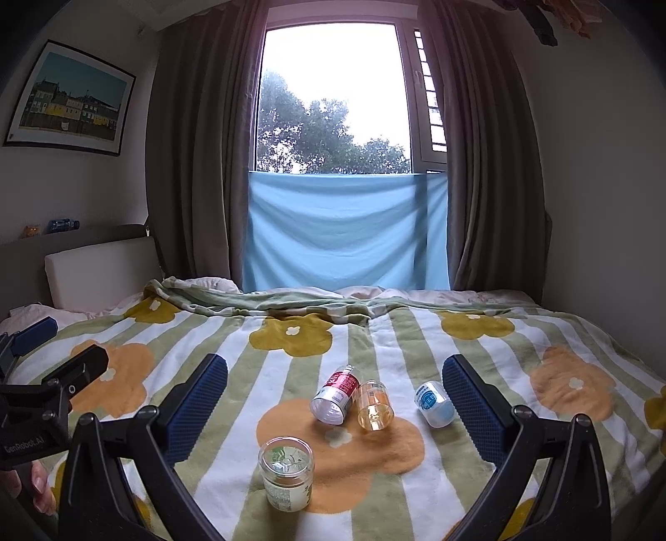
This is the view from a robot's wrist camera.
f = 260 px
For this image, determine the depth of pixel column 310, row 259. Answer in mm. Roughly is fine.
The camera is 1269 mm from pixel column 310, row 259.
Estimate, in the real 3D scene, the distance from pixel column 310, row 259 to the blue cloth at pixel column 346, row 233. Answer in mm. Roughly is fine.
They're about 219 mm apart.
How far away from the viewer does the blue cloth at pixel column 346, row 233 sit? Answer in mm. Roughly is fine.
That's 1243 mm.
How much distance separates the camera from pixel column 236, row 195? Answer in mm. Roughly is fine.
Around 1102 mm.
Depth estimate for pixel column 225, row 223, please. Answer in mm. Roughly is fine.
It's roughly 1094 mm from the lens.
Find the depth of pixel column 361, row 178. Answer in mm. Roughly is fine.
Maybe 1186 mm.
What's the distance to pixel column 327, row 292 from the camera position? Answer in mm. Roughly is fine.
Around 961 mm.
